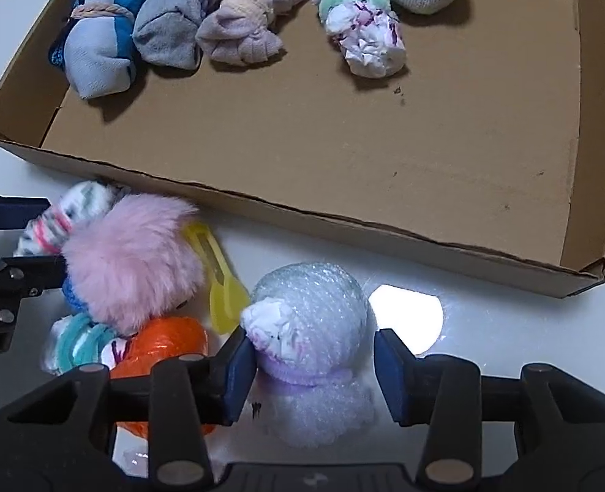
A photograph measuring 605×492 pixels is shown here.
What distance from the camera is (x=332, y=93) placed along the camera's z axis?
0.626 ft

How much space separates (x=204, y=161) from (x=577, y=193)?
157 mm

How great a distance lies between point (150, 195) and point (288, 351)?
85 millimetres

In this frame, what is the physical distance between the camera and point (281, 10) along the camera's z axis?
20.1 cm

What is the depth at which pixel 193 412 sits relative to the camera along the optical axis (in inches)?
2.83

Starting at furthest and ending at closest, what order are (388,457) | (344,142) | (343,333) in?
(344,142), (388,457), (343,333)

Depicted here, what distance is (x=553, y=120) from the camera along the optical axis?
0.164 m

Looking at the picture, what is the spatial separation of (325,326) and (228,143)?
111mm

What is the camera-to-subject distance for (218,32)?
0.604 feet

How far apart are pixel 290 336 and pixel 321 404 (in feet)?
0.069

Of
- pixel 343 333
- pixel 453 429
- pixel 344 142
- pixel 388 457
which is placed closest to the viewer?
pixel 453 429

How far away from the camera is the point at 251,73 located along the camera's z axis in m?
0.204

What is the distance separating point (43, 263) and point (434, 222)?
15.7 cm

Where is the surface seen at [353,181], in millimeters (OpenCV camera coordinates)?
(20, -26, 178)

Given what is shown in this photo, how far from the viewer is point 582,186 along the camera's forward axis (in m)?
0.143

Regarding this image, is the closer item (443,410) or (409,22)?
(443,410)

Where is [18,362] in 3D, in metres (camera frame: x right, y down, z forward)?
(-0.149, 0.063, 0.200)

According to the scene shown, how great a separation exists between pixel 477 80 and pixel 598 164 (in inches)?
2.72

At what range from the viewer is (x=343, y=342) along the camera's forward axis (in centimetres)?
11.9

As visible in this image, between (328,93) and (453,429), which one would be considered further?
(328,93)

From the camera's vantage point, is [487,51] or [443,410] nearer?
[443,410]

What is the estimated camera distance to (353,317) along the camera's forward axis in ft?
0.406

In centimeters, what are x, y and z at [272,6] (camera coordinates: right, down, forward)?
(-1.5, -11.3, 19.3)
